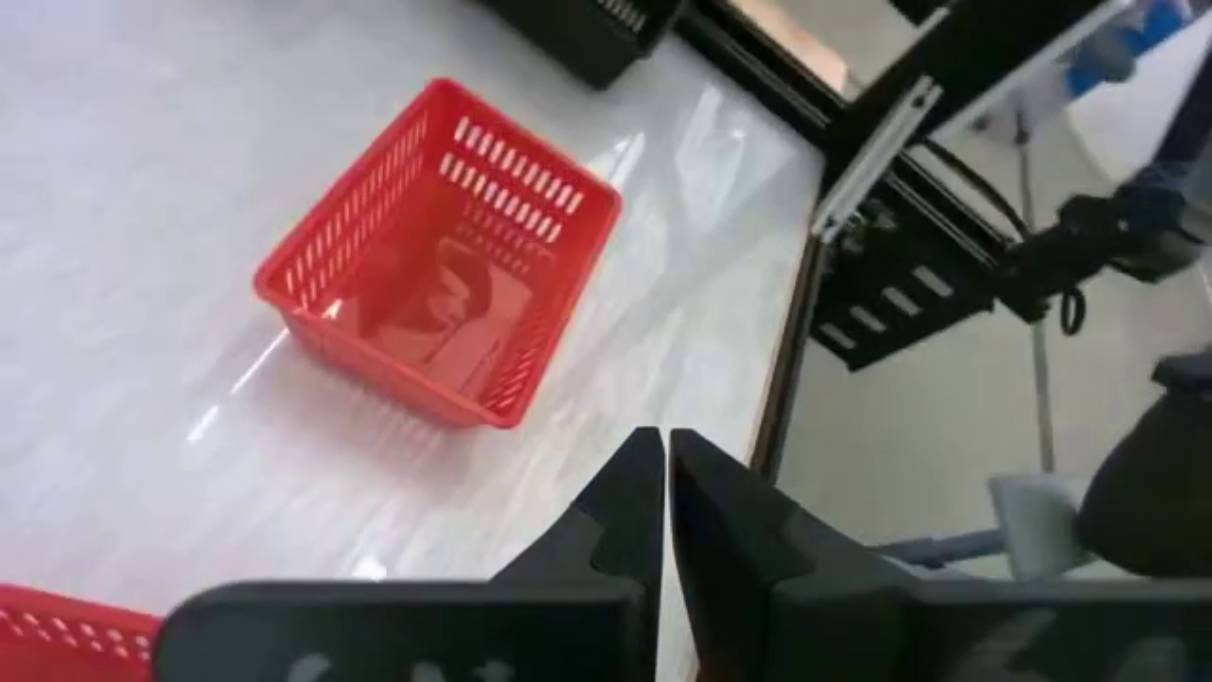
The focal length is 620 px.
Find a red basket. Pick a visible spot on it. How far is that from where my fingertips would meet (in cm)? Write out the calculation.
Where the fingertips would meet: pixel (668, 454), depth ≈ 11.0 cm
Red basket: pixel (423, 277), depth ≈ 32.0 cm
Ahead = object depth - fingertip depth = 32.0 - 11.0 = 21.0 cm
Right of the fingertips ≈ -10.8 cm
Down from the fingertips ≈ -5.5 cm
Straight-line distance = √(ahead² + right² + down²) = √(21.0² + (-10.8)² + (-5.5)²) = 24.2 cm
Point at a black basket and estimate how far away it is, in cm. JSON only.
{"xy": [595, 35], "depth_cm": 41.1}
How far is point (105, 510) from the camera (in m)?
0.22
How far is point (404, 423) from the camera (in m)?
0.29
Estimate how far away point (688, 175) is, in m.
0.46
